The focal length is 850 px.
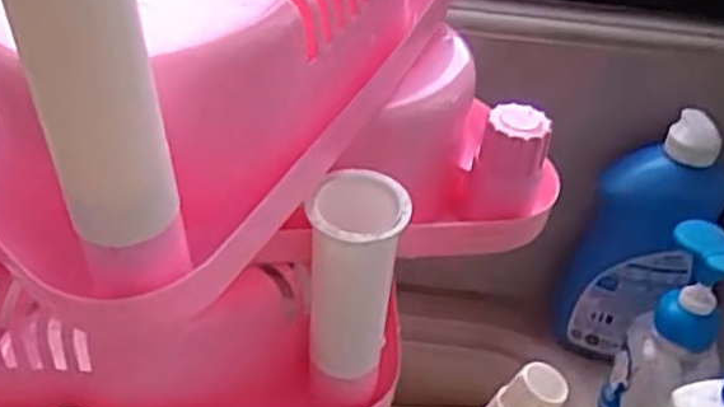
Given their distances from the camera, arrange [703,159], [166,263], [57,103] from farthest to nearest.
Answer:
[703,159] → [166,263] → [57,103]

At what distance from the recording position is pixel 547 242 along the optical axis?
750 mm

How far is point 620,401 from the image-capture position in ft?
1.922

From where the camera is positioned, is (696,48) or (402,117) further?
(696,48)

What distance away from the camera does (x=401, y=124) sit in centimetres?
33.7

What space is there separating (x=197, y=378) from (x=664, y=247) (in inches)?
15.28

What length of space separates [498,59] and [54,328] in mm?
409

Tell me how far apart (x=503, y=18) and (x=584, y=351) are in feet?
0.883

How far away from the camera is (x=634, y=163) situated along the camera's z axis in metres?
0.621

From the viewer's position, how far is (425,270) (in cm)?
74.9

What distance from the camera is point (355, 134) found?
308 mm

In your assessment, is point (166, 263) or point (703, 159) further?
point (703, 159)

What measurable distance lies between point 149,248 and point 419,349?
0.484 m

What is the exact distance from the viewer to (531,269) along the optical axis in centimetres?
75.6

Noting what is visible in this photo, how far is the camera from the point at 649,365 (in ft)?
1.865

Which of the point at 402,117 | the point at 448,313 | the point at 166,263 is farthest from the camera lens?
the point at 448,313

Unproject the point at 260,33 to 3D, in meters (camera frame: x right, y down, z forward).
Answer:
(-0.030, -0.051, 0.252)

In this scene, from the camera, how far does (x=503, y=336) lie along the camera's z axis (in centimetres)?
72.2

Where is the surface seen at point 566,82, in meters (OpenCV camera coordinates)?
(0.151, -0.090, 0.645)

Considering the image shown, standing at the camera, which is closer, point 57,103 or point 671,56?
point 57,103

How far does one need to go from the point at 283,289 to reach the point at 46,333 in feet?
0.319

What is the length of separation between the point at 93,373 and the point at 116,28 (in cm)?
18.9

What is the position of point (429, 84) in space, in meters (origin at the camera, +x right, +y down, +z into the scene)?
(0.027, -0.048, 0.349)
